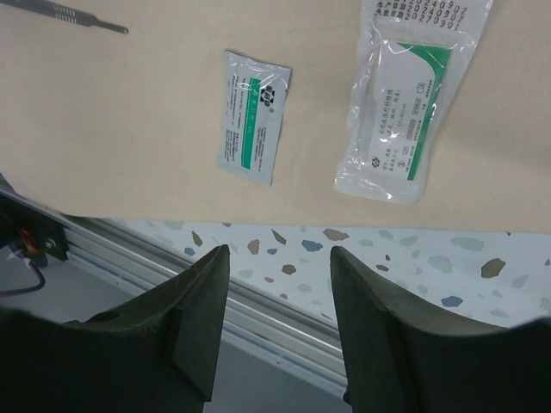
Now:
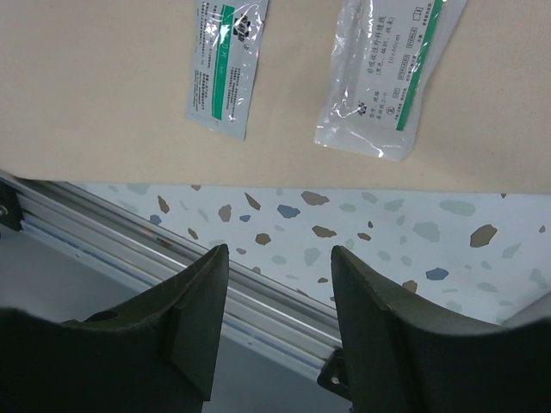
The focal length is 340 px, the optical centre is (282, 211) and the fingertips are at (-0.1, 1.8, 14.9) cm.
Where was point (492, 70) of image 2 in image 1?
[489, 130]
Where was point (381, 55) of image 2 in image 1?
[391, 120]
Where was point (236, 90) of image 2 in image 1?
[263, 145]
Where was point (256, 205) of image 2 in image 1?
[283, 240]
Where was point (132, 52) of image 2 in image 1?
[170, 114]
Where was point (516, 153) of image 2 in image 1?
[517, 198]
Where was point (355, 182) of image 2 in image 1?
[372, 222]
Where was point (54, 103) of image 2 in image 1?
[101, 154]
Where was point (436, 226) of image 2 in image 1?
[449, 259]
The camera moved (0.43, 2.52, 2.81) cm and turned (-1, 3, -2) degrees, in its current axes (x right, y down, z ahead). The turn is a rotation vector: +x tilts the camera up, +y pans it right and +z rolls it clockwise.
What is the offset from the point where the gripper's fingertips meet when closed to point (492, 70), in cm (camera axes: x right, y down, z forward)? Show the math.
In image 1: (489, 130)
Lens distortion: small
Corrected for the turn = (489, 130) rotated by (1, -3, 2) degrees = (469, 133)
Disparity in y = 133 - 70 = 63 px
Pixels from centre = 133 - 211 = -78 px
Depth = (focal length * move down - pixels from centre * move ahead) / disparity = (340 * 2.52 - (-78) * 2.81) / 63 = (856.8 - (-219.18)) / 63 = 1075.98 / 63 = 17.1 cm
Right of the camera ~ 10.7 cm
Down from the camera ~ -7.2 cm
Offset = (right, down, depth) - fingertips = (10.7, -7.2, 17.1) - (-0.1, 1.8, 14.9) = (10.8, -9.0, 2.2) cm
Between the fingers? no
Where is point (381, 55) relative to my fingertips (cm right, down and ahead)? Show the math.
In image 1: (391, 120)
Lens distortion: small
Corrected for the turn = (391, 120) rotated by (1, -3, 2) degrees = (375, 119)
Disparity in y = 119 - 55 = 64 px
Pixels from centre = 119 - 211 = -92 px
Depth = (focal length * move down - pixels from centre * move ahead) / disparity = (340 * 2.52 - (-92) * 2.81) / 64 = (856.8 - (-258.52)) / 64 = 1115.32 / 64 = 17.4 cm
Right of the camera = (x - centre x) * depth / focal length = (381 - 282) * 17.4 / 340 = 5.1 cm
Down from the camera = (y - centre y) * depth / focal length = (55 - 211) * 17.4 / 340 = -8.0 cm
Offset = (right, down, depth) - fingertips = (5.1, -8.0, 17.4) - (-0.1, 1.8, 14.9) = (5.2, -9.8, 2.5) cm
Between the fingers? no
